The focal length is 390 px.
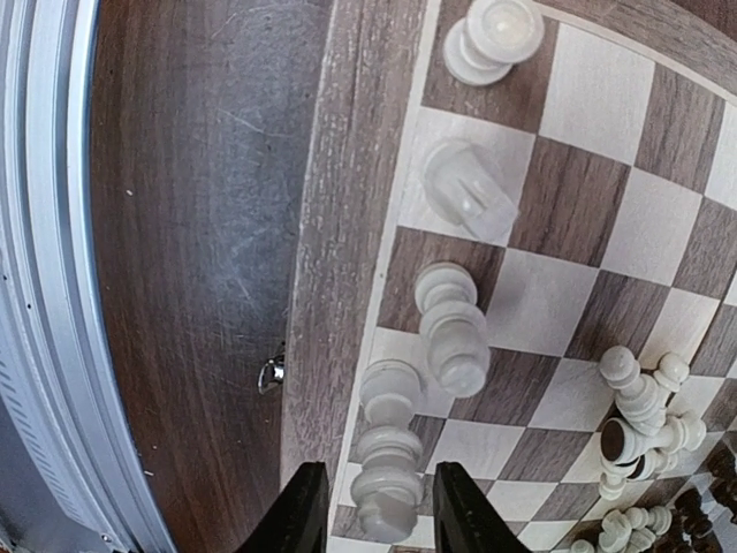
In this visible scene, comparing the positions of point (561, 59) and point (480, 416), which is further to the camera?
point (480, 416)

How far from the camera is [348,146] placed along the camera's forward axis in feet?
0.30

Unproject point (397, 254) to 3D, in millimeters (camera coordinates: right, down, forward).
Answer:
(6, -5, 102)

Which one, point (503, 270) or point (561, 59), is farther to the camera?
point (503, 270)

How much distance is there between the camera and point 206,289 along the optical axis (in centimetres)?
13.8

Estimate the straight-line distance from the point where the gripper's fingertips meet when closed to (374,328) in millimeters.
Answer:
43

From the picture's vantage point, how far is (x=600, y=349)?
0.11 metres

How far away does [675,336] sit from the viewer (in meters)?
0.10

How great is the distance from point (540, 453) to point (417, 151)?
0.381ft

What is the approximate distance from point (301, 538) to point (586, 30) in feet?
0.44

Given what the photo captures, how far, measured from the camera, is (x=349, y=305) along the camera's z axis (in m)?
0.11

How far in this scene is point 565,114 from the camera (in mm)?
84

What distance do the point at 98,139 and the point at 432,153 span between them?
0.406 ft

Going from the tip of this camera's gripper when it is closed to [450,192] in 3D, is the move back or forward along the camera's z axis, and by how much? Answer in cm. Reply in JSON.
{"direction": "back", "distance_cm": 3.3}

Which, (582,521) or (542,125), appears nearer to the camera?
(542,125)

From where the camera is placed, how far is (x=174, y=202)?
0.410ft

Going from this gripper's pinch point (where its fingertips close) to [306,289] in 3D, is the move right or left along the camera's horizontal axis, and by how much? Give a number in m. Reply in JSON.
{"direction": "left", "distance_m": 0.020}

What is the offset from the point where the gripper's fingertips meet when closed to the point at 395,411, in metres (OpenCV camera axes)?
(0.004, -0.017, 0.010)

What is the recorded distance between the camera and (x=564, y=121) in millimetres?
85

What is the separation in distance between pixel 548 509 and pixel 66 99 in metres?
0.27

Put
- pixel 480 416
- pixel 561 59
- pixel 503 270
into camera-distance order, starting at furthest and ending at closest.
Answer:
pixel 480 416 → pixel 503 270 → pixel 561 59

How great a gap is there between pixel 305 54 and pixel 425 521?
0.19 m

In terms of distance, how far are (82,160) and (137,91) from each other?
39mm

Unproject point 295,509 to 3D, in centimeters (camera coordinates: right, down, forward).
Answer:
(-1.6, 4.9, 7.0)

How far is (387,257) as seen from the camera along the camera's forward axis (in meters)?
0.10

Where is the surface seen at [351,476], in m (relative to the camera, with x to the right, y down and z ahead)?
(-0.009, 0.079, 0.138)

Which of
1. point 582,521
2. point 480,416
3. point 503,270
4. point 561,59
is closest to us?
point 561,59
